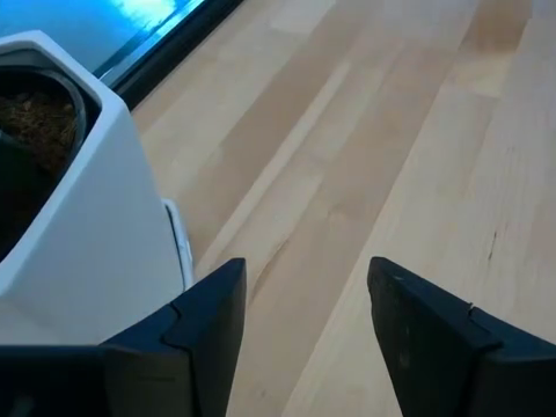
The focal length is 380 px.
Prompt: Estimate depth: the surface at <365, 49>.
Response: 36.2 centimetres.

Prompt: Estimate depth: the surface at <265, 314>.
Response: 23.1 centimetres.

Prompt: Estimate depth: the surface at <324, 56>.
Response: 36.2 centimetres.

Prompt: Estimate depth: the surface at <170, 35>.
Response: 37.6 centimetres.

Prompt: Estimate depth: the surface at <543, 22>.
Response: 36.2 centimetres.

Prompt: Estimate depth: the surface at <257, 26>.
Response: 39.9 centimetres.

